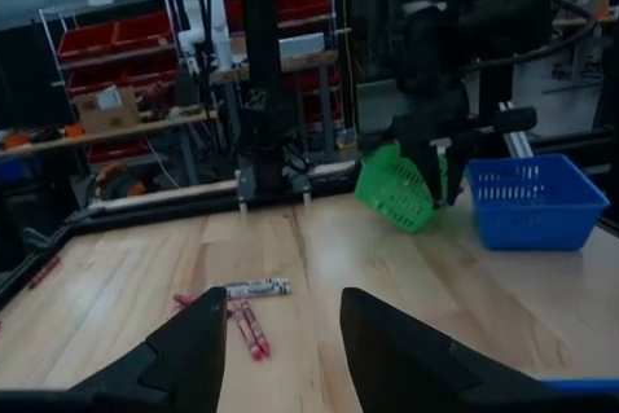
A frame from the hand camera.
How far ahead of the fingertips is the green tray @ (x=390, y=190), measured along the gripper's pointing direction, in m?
~0.409m
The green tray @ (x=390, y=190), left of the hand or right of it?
Right
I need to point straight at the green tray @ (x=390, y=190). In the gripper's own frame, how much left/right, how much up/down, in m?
0.157m right, 0.069m down
